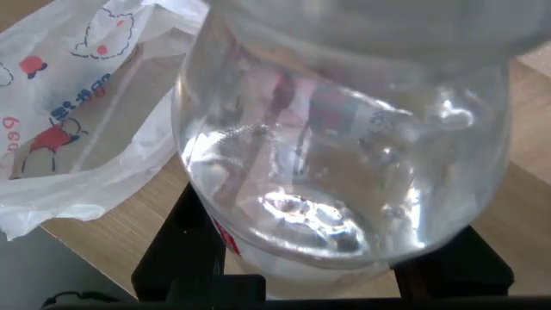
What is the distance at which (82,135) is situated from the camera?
1.262 feet

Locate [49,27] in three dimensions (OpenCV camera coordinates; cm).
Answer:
(-27.3, -15.5, 34.3)

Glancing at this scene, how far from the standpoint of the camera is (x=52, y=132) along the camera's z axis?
14.75 inches

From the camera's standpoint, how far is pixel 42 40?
1.111 feet

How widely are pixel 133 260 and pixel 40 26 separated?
30.0cm

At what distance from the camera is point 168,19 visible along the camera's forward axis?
36.3 centimetres

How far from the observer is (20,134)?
0.333 metres

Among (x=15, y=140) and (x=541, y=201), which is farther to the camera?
(x=541, y=201)

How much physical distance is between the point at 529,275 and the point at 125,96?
25.10 inches

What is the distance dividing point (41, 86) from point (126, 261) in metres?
0.245

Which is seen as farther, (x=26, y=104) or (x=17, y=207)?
(x=26, y=104)

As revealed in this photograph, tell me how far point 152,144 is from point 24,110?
172 millimetres

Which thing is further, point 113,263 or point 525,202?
point 525,202

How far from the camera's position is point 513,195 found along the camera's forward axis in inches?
17.55

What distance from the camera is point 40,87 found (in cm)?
35.3

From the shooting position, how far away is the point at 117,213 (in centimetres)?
34.6

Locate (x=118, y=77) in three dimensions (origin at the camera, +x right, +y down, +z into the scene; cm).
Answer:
(-22.3, -11.2, 40.6)
